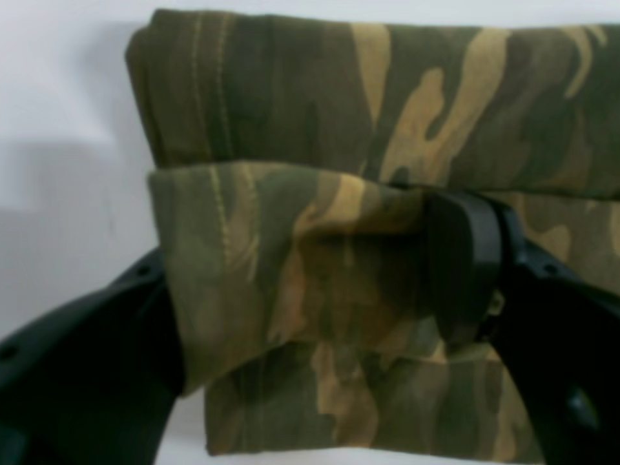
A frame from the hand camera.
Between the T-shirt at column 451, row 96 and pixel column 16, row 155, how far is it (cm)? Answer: approx. 14 centimetres
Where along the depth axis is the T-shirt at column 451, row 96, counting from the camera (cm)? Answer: approx. 10 centimetres
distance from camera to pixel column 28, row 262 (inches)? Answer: approx. 5 inches
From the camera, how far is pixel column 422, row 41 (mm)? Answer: approx. 97 millimetres
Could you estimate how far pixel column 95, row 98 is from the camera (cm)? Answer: approx. 12 centimetres
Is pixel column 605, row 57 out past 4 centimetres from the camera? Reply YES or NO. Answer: YES
